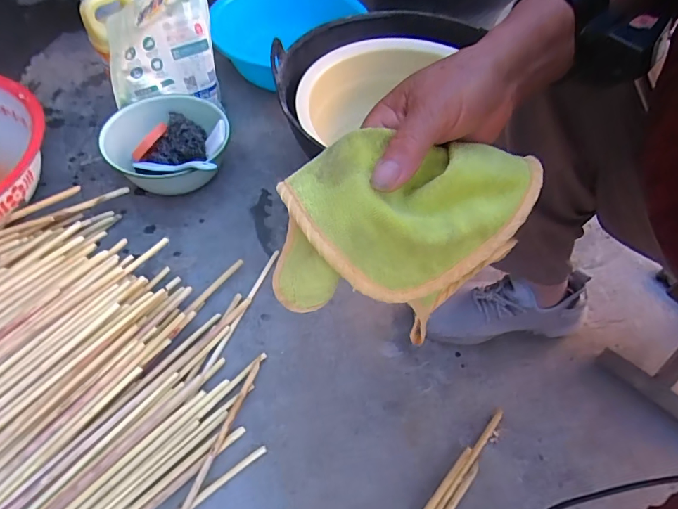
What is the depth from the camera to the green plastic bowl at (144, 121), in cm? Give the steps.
Edges: (97, 140), (229, 140)
Physical size across the line of sight ~ 22.7 cm
Size in the image = 229 - 97 = 132 px
Focal length ~ 440 px
Distance from the camera = focal length * physical size / size in the image = 440 * 22.7 / 132 = 75.7 cm
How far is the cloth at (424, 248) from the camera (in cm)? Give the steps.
Edges: (276, 188), (541, 188)
Physical size across the line of sight ~ 15.7 cm
Size in the image = 541 - 276 = 265 px
Distance from the camera = focal length * physical size / size in the image = 440 * 15.7 / 265 = 26.1 cm
